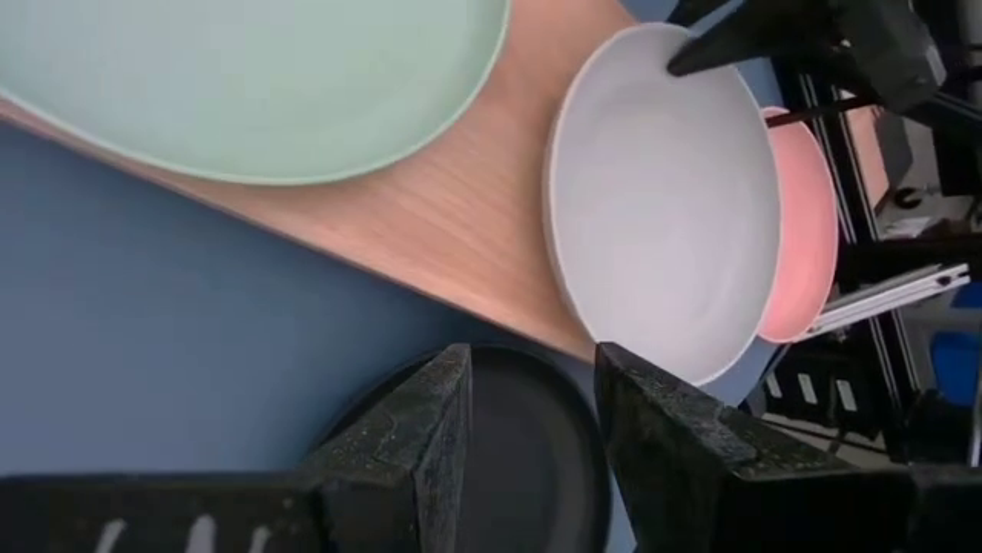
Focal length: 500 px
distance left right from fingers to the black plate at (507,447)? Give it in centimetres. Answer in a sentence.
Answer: I'd say 0.4 cm left.
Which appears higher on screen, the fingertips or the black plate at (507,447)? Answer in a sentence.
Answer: The fingertips are higher in the 2D image.
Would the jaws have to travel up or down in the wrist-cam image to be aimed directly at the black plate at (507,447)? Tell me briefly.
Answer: Down in the wrist-cam view.
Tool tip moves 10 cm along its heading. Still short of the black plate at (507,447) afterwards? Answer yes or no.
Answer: Yes
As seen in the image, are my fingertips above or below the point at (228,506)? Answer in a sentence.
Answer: The fingertips appear above the point at (228,506) in the image.
